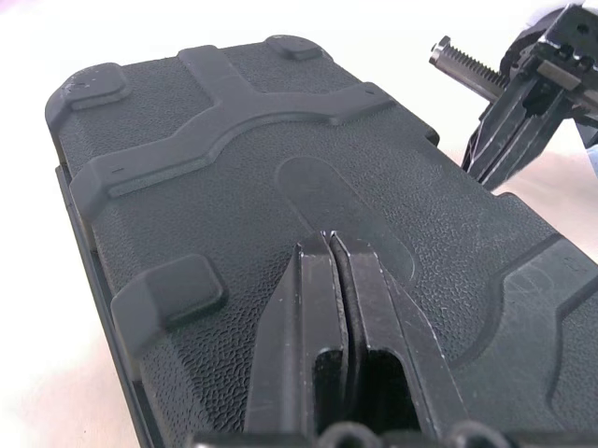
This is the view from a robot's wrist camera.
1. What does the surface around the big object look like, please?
It is a pale, very brightly lit surface that looks nearly white with a slight pinkish tint.
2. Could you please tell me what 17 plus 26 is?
17 plus 26 is 43.
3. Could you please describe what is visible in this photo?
A hard case with a textured top, raised ridges and chunky corner pads fills most of the view. A gripper's pointed fingers reach in from the bottom edge, and another mechanical device with a bolt-like threaded part is at the upper right.
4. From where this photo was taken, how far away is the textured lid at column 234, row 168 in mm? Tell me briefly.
I'd say 132 mm.
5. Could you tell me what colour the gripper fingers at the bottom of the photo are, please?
The gripper fingers are black or dark grey.
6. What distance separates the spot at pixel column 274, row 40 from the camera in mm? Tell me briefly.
191 mm.
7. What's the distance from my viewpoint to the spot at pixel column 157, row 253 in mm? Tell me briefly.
Roughly 108 mm.
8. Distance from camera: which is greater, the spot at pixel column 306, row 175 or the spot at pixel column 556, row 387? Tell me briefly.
My answer is the spot at pixel column 306, row 175.
